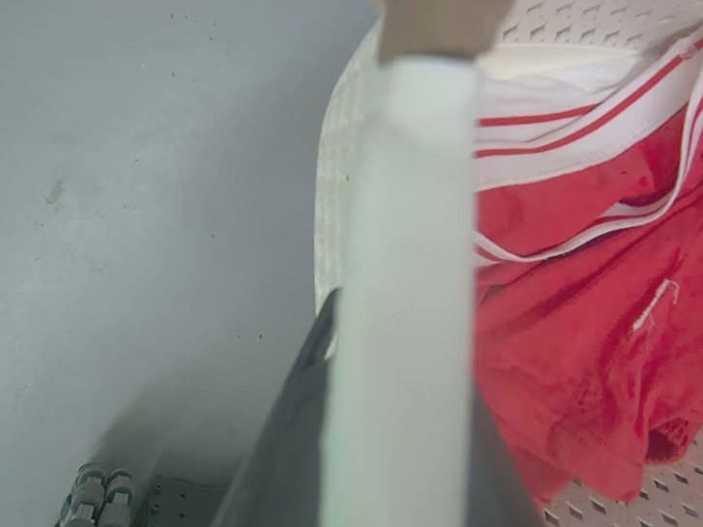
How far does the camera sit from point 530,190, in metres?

0.218 metres.

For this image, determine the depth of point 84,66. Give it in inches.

13.4 inches.

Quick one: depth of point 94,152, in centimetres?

34.9 centimetres.

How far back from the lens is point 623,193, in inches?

8.6 inches.

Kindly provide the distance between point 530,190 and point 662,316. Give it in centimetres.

8.7 centimetres.

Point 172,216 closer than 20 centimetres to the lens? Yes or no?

No.

